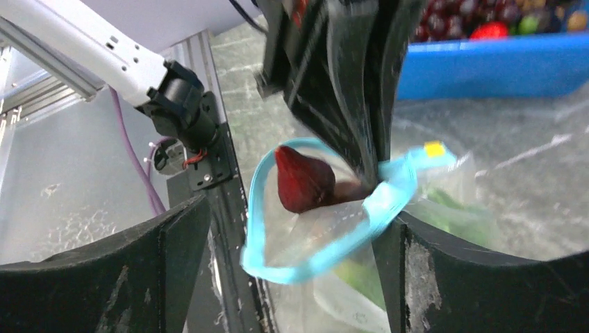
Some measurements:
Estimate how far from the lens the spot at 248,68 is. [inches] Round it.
23 in
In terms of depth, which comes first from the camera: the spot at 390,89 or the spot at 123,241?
The spot at 123,241
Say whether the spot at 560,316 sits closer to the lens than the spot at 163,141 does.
Yes
